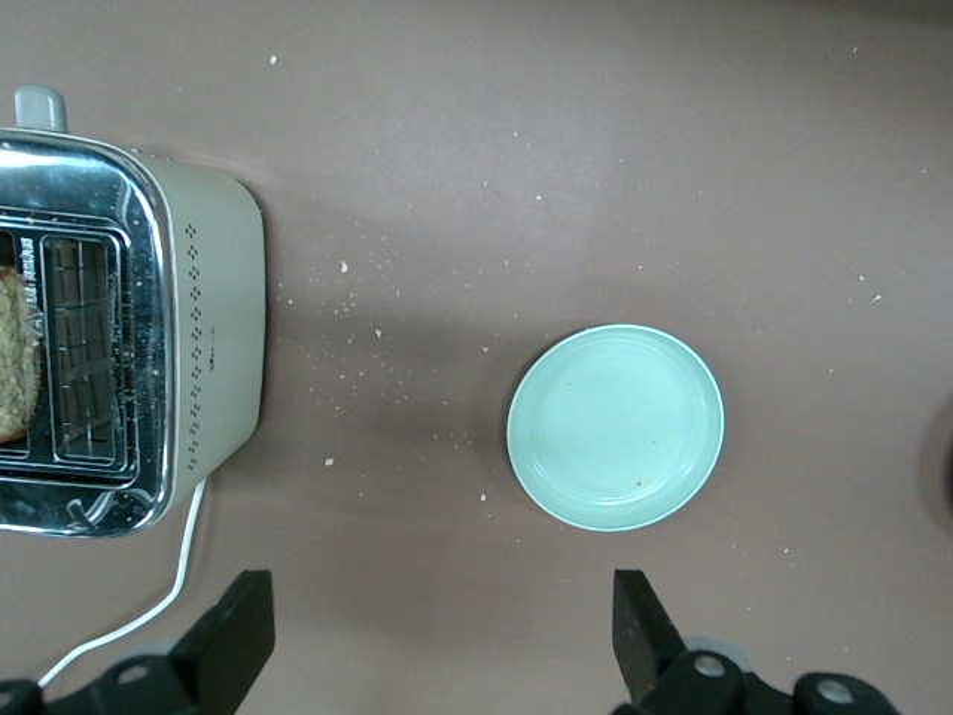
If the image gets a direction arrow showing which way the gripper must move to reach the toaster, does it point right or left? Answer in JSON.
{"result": "left"}
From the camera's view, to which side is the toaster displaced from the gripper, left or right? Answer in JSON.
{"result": "left"}
